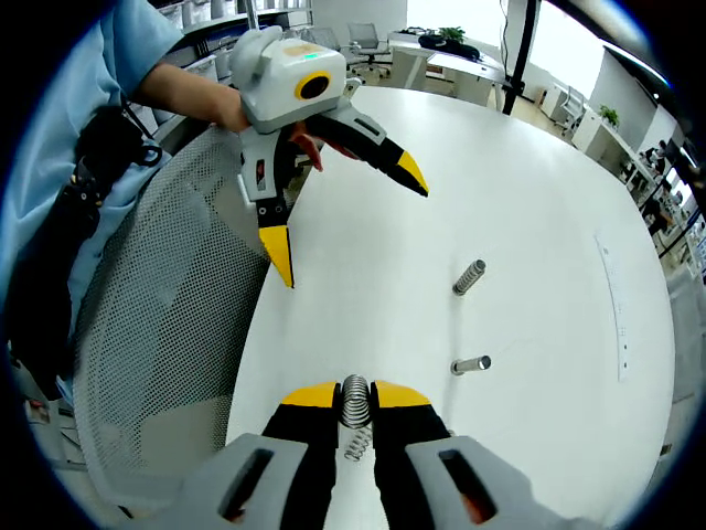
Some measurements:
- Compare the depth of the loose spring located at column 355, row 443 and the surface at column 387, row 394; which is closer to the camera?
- the surface at column 387, row 394
